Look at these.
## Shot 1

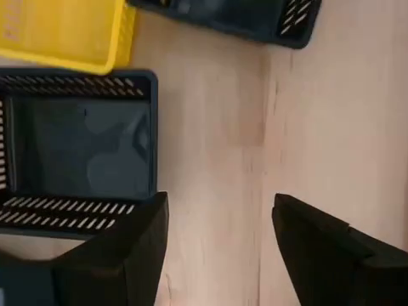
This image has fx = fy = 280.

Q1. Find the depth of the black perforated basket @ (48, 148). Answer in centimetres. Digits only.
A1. 23.3

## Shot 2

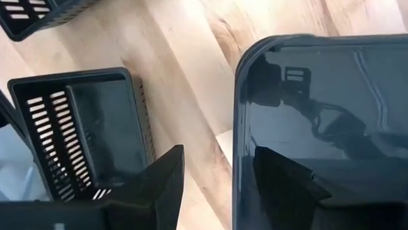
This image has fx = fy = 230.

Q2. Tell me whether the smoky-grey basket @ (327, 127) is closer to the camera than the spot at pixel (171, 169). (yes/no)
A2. no

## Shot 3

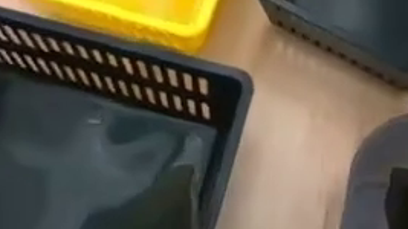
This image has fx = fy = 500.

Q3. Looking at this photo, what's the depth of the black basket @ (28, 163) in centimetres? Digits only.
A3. 25.4

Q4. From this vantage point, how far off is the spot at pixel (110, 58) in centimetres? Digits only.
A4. 22.0

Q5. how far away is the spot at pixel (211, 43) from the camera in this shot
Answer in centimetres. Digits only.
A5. 26.3

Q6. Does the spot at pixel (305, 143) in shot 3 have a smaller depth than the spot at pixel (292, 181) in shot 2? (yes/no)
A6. no

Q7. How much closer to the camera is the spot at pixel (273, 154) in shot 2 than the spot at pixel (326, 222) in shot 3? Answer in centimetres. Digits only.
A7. 14.0

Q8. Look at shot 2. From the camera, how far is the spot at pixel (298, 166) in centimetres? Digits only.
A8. 8.3

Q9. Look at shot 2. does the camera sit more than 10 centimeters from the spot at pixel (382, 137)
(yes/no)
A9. yes

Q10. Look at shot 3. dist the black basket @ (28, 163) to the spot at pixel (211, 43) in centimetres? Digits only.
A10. 11.0

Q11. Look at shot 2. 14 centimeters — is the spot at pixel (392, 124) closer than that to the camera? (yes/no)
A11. no

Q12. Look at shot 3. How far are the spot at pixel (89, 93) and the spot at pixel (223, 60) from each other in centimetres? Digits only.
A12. 7.1

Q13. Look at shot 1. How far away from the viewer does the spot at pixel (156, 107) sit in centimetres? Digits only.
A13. 17.4

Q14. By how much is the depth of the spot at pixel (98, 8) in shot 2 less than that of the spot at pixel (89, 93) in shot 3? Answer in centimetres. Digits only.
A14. 5.0

